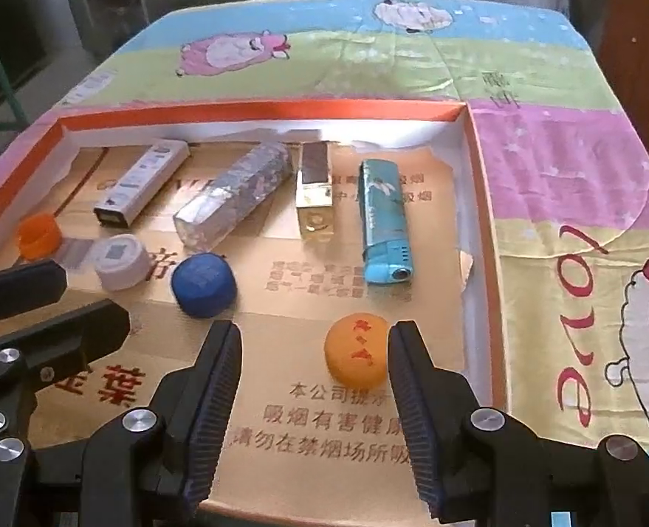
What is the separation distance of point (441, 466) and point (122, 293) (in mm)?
187

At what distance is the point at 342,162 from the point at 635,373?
7.78 inches

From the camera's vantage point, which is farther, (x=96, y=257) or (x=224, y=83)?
(x=224, y=83)

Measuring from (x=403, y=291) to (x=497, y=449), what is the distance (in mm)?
135

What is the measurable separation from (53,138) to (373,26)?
32.3 cm

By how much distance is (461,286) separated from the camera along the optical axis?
0.203 metres

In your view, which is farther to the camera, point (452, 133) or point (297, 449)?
point (452, 133)

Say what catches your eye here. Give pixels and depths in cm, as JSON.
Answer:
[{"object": "yellow bottle cap", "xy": [356, 350], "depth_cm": 17.5}]

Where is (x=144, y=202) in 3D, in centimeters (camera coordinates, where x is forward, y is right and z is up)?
(25.5, -10.7, 3.5)

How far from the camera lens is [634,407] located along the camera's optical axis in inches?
6.14

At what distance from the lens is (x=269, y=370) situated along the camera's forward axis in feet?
0.611

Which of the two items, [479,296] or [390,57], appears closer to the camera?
[479,296]

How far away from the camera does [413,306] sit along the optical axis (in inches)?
7.84

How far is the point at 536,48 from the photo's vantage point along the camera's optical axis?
37.0 cm

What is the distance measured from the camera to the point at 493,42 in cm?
38.1

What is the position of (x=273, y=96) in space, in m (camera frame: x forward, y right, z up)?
(0.338, -0.040, 0.130)

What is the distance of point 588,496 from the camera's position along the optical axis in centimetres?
6.5

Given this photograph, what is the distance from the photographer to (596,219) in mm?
225
